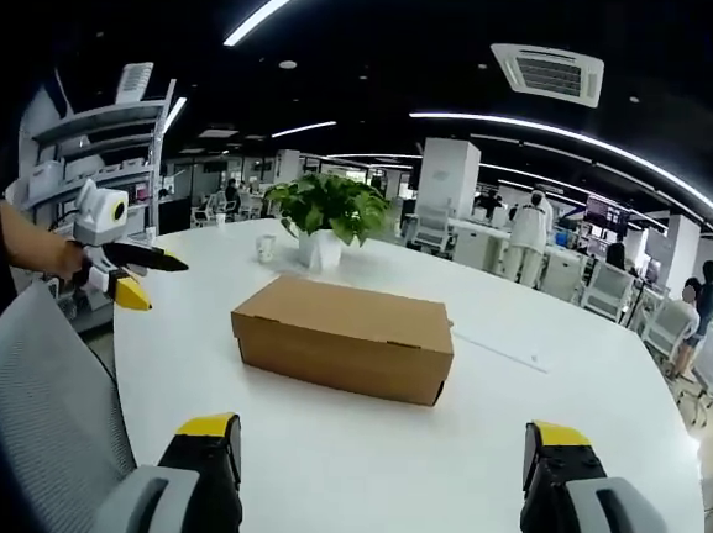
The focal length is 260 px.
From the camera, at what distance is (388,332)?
31.2 cm

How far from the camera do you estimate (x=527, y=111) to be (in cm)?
275.7

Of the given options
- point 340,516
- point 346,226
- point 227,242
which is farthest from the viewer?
point 227,242

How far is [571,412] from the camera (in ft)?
0.847

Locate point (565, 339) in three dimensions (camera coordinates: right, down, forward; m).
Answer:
(0.530, 0.171, 0.489)

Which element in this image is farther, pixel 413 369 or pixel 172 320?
pixel 172 320

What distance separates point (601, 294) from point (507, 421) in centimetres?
281.7

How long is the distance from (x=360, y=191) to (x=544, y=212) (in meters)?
2.344

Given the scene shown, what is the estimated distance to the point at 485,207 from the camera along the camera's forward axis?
5315mm

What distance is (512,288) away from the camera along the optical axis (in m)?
0.846

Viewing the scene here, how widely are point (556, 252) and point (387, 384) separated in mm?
3098

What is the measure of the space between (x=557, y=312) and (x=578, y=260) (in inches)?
95.60

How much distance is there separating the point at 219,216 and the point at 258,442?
162.8 centimetres

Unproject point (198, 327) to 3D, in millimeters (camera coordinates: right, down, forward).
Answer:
(-311, 107, 431)

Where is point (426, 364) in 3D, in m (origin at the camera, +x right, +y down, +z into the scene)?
(0.083, 0.115, 0.284)

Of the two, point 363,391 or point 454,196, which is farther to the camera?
point 454,196

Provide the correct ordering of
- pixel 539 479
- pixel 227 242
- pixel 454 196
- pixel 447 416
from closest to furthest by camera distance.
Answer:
pixel 539 479, pixel 447 416, pixel 227 242, pixel 454 196

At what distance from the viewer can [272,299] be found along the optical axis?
0.376 m

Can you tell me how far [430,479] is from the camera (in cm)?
19.3

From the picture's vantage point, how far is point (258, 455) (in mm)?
208

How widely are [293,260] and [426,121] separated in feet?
15.922

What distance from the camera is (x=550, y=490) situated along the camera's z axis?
37 mm

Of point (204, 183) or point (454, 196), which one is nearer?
point (454, 196)
